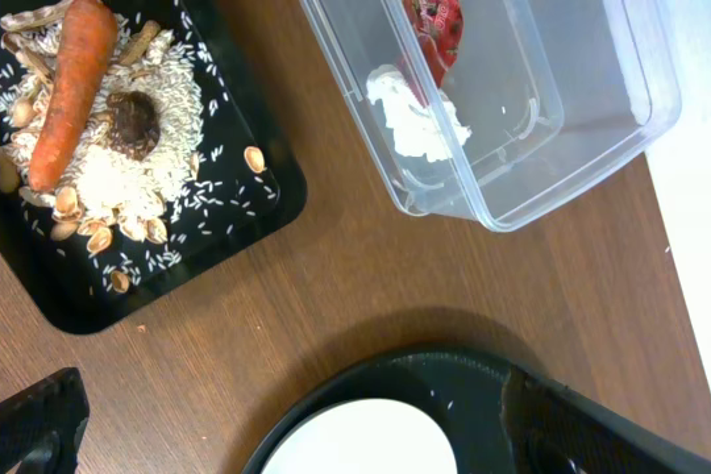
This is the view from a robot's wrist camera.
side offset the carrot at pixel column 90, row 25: Left 5.0 in
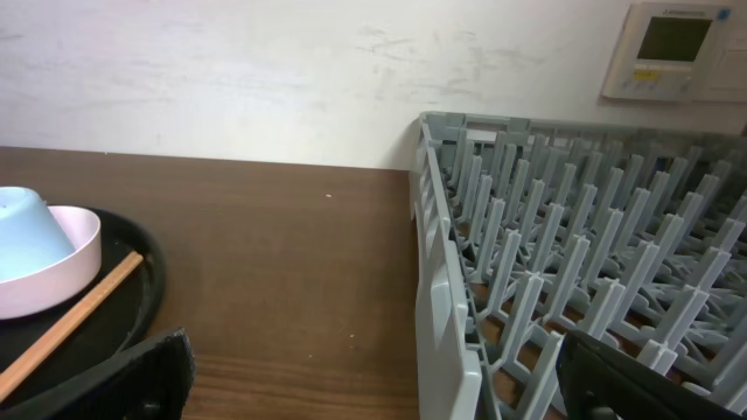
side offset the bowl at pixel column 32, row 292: Left 10.5 in
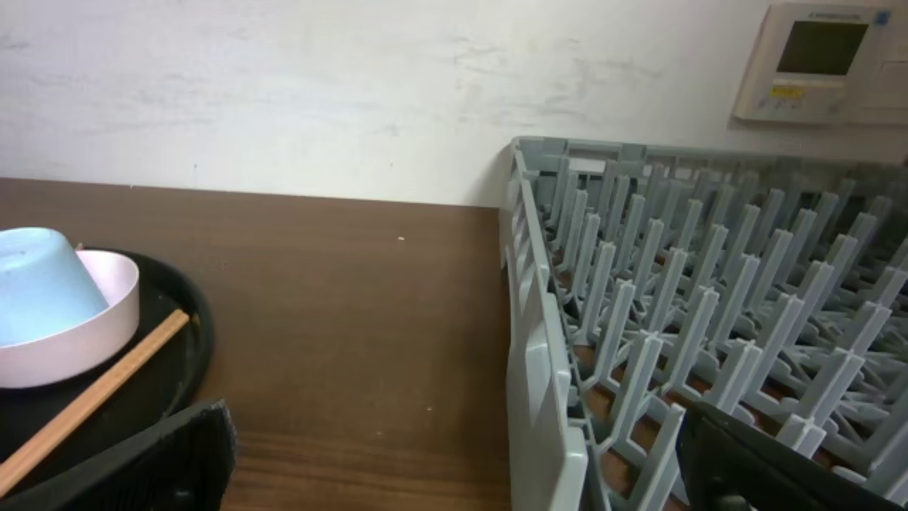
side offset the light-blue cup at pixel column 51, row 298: Left 10.5 in
